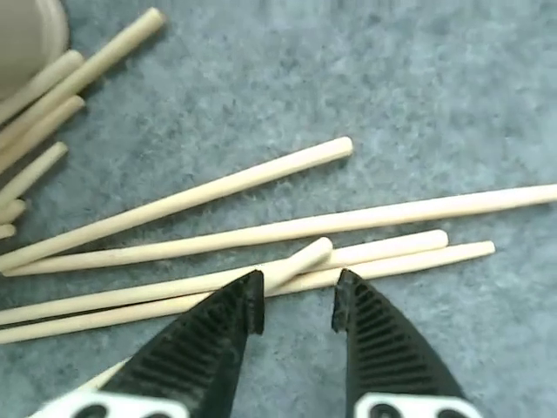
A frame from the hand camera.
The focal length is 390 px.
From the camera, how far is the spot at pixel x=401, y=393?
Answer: Roughly 80 mm
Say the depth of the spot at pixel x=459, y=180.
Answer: Roughly 118 mm
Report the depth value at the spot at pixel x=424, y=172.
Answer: Roughly 119 mm
